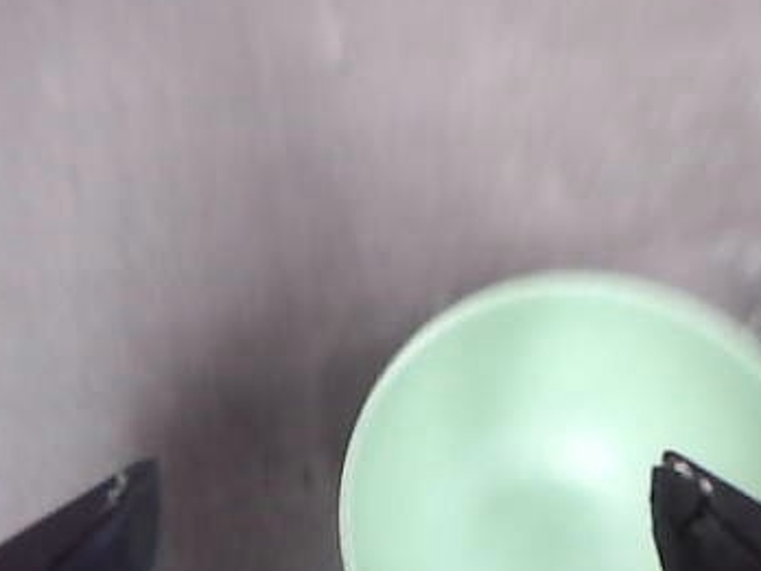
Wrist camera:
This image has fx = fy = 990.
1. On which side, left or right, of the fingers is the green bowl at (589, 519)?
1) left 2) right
2
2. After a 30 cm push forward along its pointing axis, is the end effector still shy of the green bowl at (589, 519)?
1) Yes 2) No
2
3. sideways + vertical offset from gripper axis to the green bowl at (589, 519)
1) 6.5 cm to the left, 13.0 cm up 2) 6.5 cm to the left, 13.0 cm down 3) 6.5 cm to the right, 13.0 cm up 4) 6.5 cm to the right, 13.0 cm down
4
